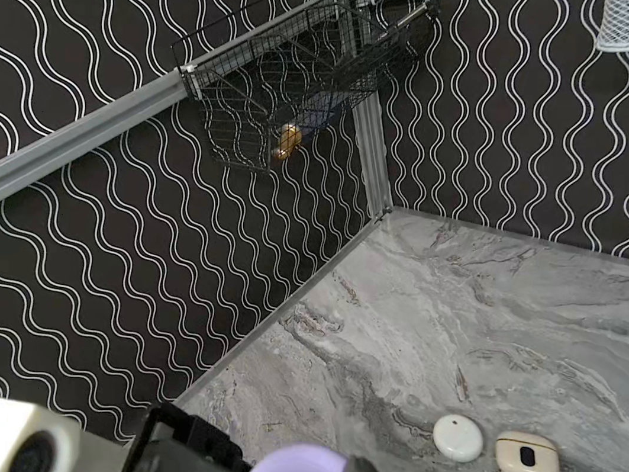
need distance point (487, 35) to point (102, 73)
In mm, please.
Roughly 544 mm
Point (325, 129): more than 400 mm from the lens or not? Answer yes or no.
Yes
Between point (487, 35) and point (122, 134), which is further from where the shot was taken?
Point (487, 35)
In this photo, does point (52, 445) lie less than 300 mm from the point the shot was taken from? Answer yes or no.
Yes
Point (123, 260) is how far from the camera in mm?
Roughly 517 mm
